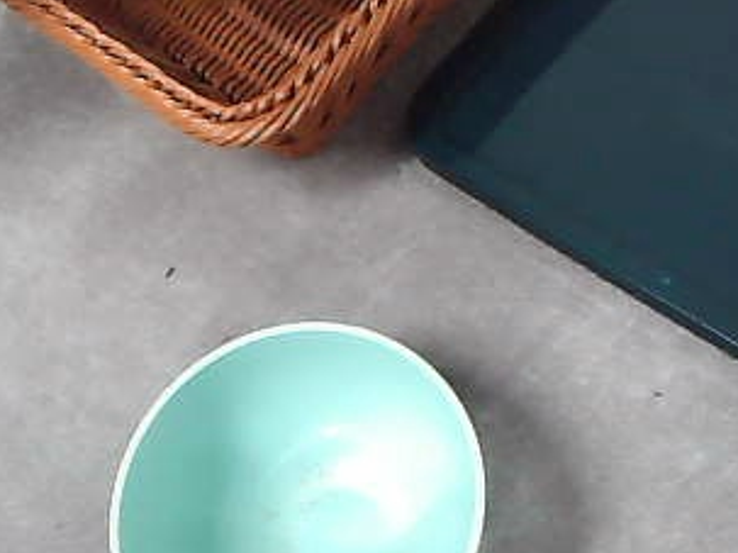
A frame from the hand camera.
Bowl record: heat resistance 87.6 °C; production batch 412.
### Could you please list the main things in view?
bowl, wicker basket, dark flat object

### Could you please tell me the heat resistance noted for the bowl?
87.6 °C

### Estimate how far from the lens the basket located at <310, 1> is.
49.1 centimeters

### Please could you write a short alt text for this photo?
A mint-green bowl sits on a grey surface near a brown woven basket and a dark blue flat object.

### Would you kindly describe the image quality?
slightly soft and low-resolution

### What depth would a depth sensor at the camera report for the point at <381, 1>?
40.8 centimeters

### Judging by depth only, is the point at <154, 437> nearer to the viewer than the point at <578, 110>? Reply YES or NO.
YES

